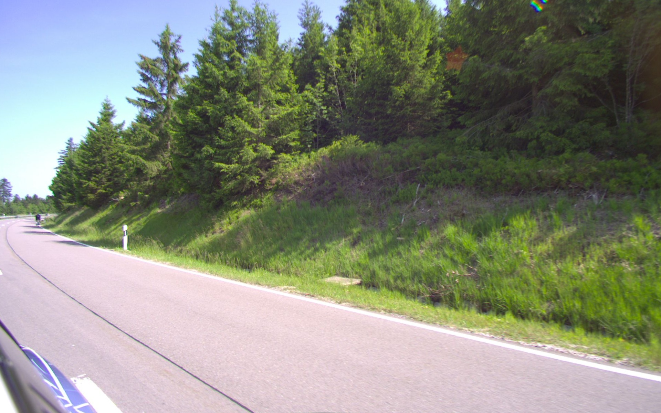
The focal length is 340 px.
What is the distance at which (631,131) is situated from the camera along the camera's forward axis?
896 centimetres

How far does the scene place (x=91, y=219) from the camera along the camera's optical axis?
34.0 meters

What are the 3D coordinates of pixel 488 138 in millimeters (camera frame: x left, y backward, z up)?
(-5291, -11141, 2111)

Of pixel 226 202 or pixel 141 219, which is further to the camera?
pixel 141 219

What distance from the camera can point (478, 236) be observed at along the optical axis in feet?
25.0

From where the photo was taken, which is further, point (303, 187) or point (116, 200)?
point (116, 200)

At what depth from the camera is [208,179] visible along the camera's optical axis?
1580cm

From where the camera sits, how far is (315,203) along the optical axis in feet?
40.4

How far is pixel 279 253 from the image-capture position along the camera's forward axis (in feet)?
34.9

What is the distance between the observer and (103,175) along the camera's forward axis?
115 ft

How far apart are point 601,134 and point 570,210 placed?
10.8 feet

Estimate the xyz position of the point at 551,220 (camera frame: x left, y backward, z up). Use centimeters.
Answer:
(-466, -709, -31)

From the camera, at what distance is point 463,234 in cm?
795

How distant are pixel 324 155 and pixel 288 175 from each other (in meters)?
1.83

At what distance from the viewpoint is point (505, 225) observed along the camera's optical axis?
749cm

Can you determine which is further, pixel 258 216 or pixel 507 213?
pixel 258 216

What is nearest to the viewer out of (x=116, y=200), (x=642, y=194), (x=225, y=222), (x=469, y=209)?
(x=642, y=194)

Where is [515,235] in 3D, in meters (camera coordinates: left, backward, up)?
(-3.96, -7.14, -0.60)

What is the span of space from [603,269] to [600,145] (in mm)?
5163

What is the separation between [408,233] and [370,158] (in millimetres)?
4113

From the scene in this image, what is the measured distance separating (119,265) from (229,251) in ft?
11.0

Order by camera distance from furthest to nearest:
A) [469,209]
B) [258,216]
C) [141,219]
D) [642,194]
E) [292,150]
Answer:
[141,219] → [292,150] → [258,216] → [469,209] → [642,194]

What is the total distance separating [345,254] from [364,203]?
220 cm
